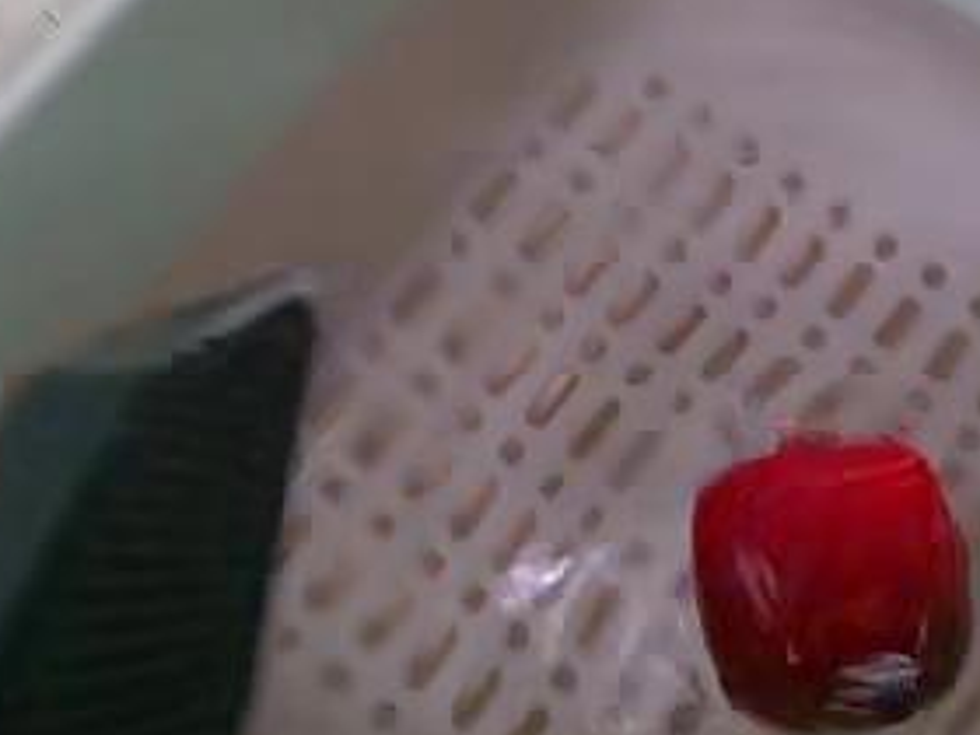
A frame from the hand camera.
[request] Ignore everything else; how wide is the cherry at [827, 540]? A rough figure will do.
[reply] 3cm.
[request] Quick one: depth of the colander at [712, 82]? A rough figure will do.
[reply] 19cm.
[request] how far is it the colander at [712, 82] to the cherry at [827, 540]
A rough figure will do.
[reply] 7cm.
